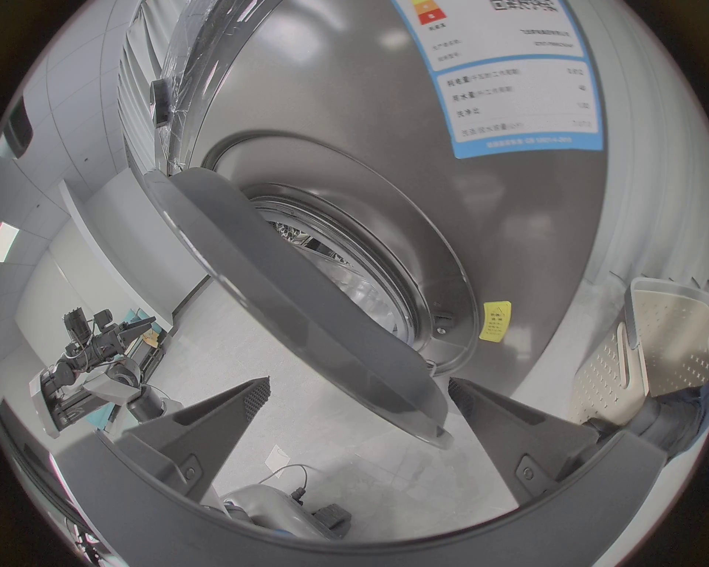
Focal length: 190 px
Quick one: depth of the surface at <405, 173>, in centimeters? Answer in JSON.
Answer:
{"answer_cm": 8.4}
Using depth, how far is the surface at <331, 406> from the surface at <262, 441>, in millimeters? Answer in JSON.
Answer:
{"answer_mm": 341}
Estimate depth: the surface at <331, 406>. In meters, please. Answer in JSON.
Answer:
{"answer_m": 0.609}
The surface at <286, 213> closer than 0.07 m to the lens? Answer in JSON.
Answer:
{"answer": false}
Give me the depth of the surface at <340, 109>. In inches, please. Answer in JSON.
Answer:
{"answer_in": 2.8}
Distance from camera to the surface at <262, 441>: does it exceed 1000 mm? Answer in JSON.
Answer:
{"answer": false}
